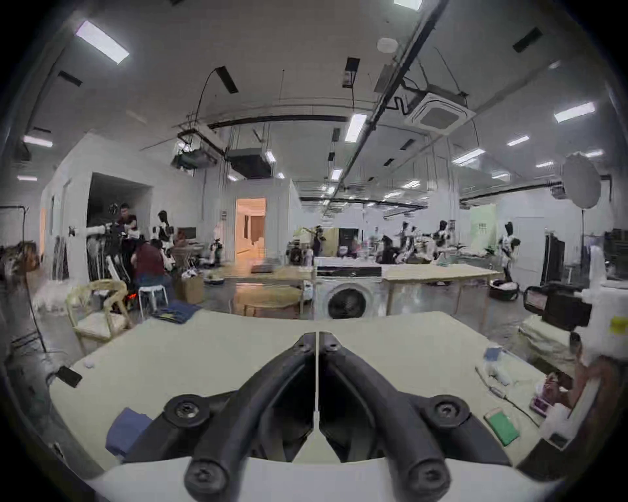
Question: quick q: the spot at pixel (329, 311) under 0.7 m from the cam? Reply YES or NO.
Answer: NO.

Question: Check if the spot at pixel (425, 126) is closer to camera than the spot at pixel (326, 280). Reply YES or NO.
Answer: NO.

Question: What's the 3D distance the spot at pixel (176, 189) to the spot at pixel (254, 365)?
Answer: 5.81 m.

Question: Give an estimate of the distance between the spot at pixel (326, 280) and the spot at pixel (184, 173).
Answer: 5.86 m.

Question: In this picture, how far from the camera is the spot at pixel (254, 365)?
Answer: 0.64 m.

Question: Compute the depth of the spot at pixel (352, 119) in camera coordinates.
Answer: 3.07 m.

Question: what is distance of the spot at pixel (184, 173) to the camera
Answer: 4.61 m.

